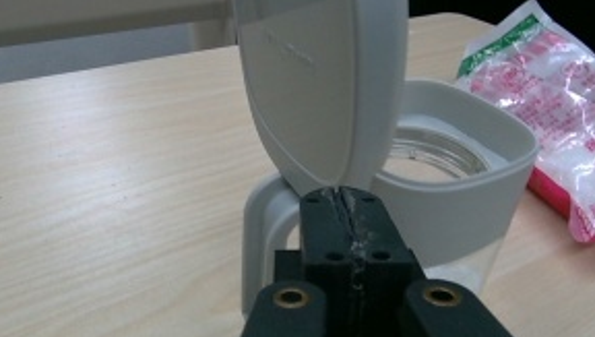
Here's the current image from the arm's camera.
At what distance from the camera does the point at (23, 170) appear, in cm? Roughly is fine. 32 cm
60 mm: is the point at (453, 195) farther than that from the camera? yes
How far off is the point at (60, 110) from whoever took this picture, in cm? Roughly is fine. 39 cm
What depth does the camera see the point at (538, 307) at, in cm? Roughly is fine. 23 cm
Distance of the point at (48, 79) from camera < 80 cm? yes
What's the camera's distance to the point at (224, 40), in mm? 1872 mm
